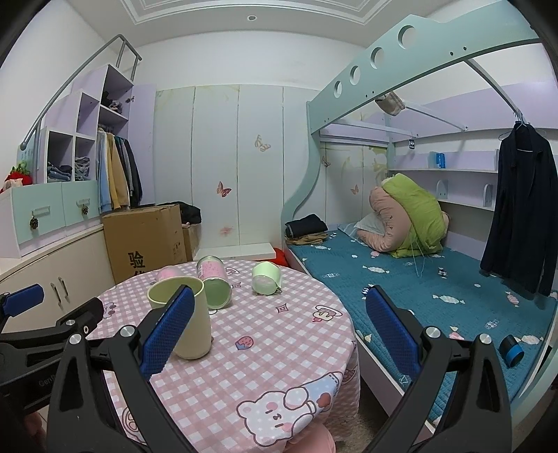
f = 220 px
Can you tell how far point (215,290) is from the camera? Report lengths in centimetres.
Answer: 36.9
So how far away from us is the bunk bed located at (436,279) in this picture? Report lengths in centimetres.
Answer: 91.0
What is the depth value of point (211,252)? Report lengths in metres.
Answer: 1.667
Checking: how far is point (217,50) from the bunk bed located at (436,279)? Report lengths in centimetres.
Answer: 246.4
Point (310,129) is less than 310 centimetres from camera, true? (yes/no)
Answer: yes
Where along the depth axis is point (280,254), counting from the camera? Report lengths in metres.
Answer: 1.754
